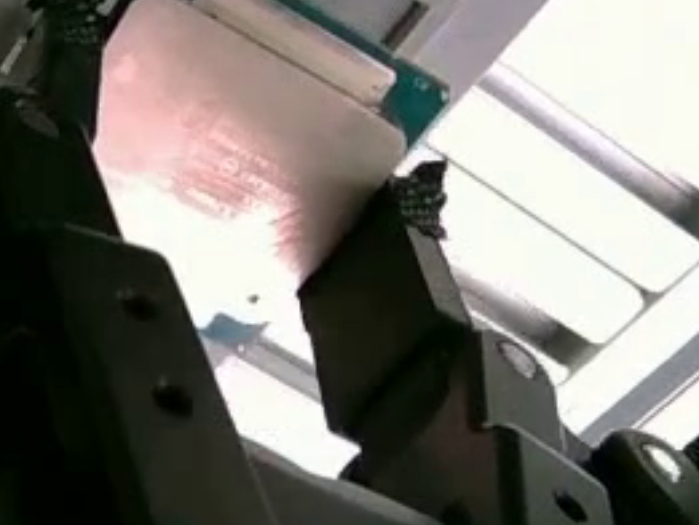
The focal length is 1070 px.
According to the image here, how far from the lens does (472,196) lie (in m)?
0.225

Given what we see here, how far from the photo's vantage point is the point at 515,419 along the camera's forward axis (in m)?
0.113

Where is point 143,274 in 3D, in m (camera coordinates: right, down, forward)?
(-0.018, 0.001, 0.090)

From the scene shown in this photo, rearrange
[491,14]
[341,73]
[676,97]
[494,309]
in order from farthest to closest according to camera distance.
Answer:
[494,309] > [676,97] > [491,14] > [341,73]

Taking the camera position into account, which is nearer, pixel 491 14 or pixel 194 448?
pixel 194 448

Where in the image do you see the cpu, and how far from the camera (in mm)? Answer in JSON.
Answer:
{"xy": [231, 145], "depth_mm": 140}

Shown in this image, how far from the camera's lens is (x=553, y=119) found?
0.217 meters

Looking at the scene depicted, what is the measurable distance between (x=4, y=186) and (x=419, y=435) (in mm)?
54

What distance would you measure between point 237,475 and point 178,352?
0.012m

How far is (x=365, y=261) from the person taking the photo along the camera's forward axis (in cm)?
14.7

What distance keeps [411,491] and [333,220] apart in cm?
4.7

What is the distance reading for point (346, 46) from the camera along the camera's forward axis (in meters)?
0.140

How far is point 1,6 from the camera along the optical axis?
0.182m

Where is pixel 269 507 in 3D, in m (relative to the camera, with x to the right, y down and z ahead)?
(-0.006, 0.017, 0.075)

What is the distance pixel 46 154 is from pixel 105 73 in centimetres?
3.2

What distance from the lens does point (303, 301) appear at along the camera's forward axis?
157mm

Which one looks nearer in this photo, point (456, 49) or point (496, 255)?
point (456, 49)

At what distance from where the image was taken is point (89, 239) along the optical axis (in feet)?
0.294
